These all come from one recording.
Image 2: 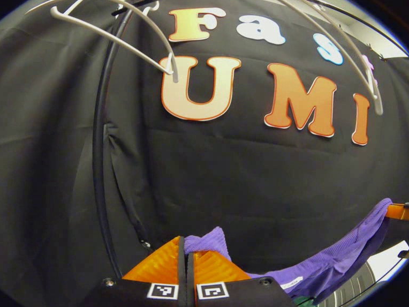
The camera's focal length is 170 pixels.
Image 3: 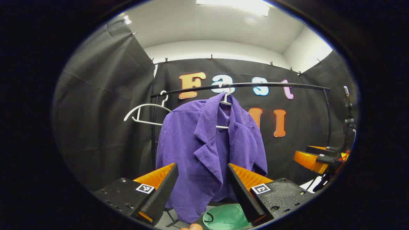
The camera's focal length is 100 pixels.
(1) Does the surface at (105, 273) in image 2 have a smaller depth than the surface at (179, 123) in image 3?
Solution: No.
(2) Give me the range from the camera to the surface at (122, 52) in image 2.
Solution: Approximately 61.1 cm.
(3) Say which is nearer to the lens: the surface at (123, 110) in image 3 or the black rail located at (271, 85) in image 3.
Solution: The black rail located at (271, 85) in image 3.
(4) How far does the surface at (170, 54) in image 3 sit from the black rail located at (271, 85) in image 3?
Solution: Approximately 238.0 cm.
